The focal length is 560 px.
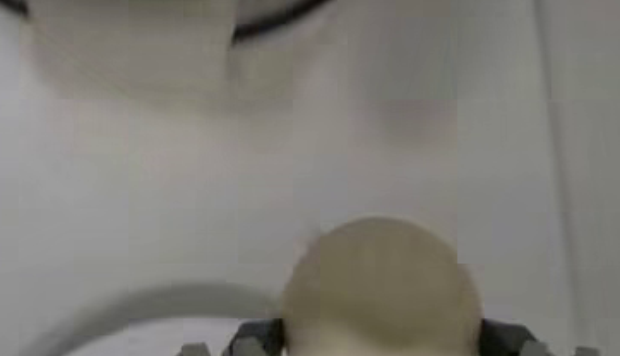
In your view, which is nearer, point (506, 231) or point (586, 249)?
point (586, 249)

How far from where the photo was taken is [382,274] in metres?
0.212

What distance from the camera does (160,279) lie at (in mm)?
470

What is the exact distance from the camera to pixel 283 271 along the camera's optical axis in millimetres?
489

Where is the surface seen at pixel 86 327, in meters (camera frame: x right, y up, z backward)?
(-0.175, -0.118, -0.451)

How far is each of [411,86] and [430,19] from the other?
8.2 centimetres

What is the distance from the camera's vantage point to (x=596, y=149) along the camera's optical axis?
411 mm

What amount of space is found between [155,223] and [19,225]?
4.04 inches

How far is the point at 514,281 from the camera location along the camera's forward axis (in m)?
0.514

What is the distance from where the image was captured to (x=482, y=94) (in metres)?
0.572

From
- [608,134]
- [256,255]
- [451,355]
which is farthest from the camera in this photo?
[256,255]

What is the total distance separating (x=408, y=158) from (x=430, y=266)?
335 millimetres

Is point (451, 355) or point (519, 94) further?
point (519, 94)

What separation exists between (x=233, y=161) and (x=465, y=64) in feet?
0.858

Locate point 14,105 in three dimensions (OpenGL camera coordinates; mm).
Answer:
(-242, 59, -483)

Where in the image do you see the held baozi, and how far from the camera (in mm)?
[379,300], 207 mm

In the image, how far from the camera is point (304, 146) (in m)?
0.522

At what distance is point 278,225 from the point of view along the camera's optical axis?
500 millimetres
